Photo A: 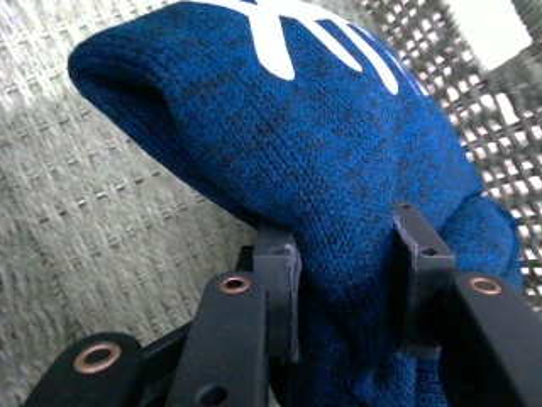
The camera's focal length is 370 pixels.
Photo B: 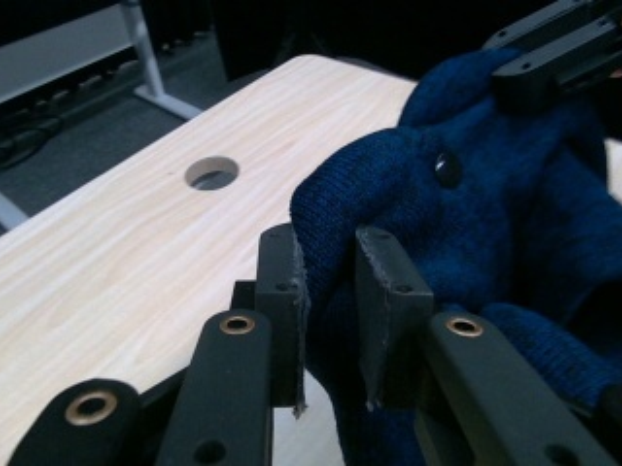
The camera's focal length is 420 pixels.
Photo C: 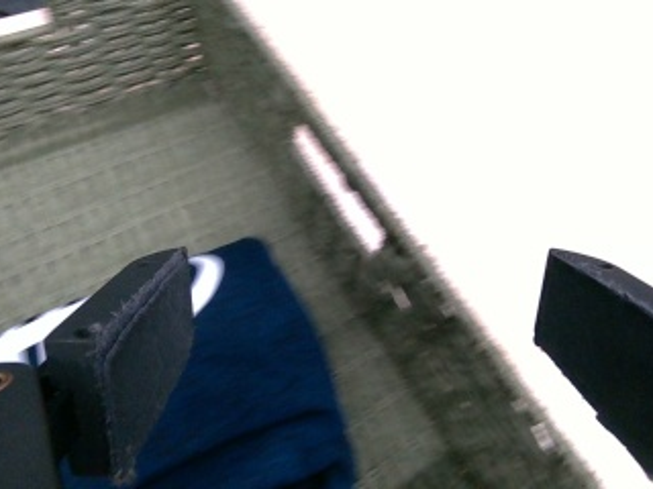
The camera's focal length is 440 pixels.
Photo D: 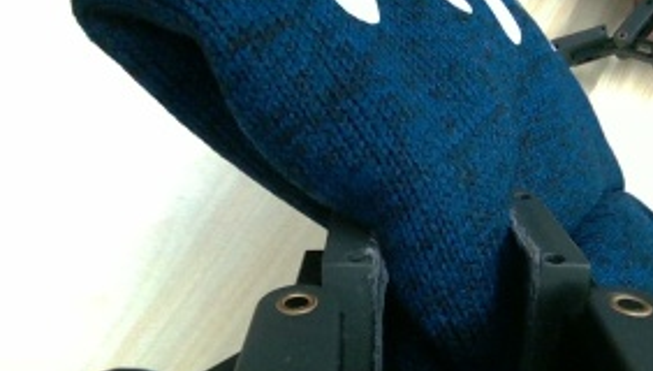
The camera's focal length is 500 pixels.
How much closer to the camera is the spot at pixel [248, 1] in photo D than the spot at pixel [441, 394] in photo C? 14.2 centimeters
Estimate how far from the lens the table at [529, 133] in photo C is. 37.2 centimeters
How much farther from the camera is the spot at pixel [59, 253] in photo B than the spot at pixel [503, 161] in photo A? 11.0 centimeters
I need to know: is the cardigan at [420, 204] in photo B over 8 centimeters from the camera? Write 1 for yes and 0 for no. 1
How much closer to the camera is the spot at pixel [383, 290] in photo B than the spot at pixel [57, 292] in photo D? 14.9 centimeters
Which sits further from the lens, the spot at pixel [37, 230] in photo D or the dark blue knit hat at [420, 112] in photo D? the spot at pixel [37, 230] in photo D
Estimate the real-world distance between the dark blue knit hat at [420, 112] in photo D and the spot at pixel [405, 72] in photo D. 0.8 centimeters
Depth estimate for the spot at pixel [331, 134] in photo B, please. 42.3 centimeters
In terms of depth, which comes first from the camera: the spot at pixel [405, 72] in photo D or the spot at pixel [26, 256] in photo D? the spot at pixel [405, 72] in photo D
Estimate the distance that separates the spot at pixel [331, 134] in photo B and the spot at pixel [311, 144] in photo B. 2.5 centimeters
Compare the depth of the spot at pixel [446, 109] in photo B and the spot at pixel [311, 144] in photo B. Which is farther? the spot at pixel [311, 144] in photo B
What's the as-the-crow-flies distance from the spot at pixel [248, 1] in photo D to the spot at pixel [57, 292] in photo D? 18.7 centimeters
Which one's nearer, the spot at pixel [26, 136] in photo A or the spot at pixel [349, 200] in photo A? the spot at pixel [349, 200] in photo A
